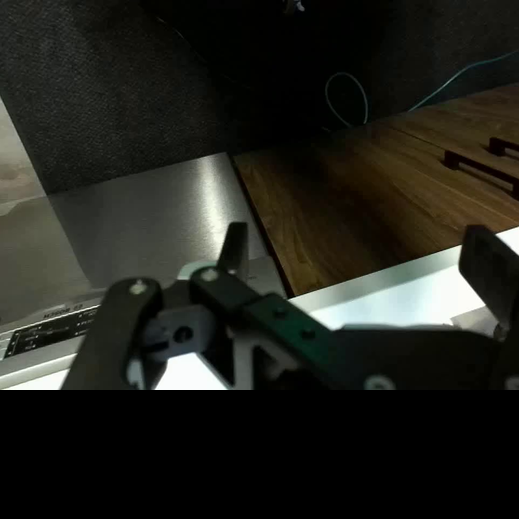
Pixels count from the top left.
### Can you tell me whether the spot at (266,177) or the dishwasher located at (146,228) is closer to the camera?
The dishwasher located at (146,228)

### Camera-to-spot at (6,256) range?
32.4 inches

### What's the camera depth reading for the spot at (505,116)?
40.3 inches

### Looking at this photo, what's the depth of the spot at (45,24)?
40.7 inches

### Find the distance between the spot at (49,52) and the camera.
41.6 inches

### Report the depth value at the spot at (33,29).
40.7 inches

